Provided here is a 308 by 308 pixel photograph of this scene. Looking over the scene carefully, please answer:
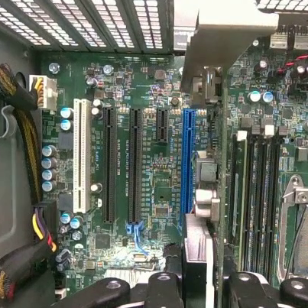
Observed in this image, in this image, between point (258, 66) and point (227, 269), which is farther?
point (258, 66)

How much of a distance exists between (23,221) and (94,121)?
9.3 centimetres

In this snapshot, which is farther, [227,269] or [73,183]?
[73,183]

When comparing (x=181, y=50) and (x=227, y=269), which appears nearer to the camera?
(x=227, y=269)

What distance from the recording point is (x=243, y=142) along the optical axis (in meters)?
0.21

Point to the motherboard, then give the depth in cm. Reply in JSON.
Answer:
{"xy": [150, 209], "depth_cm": 24.1}

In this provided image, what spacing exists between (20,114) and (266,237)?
0.21m

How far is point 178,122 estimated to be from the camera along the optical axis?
0.777ft

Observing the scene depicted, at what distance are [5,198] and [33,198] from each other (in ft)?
0.10

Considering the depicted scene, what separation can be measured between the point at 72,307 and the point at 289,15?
0.21 meters

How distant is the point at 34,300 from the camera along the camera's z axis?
198 mm

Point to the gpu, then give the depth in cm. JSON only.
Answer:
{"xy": [196, 250], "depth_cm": 12.0}

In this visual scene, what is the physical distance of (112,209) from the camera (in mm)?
240

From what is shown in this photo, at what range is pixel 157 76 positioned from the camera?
23.6 centimetres

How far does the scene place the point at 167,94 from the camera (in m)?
0.24

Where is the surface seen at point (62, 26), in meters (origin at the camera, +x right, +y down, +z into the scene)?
(-0.055, -0.077, 0.190)

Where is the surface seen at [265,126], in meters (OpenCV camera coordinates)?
(0.082, -0.020, 0.214)

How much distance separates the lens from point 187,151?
232 millimetres

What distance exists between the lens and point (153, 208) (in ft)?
0.79
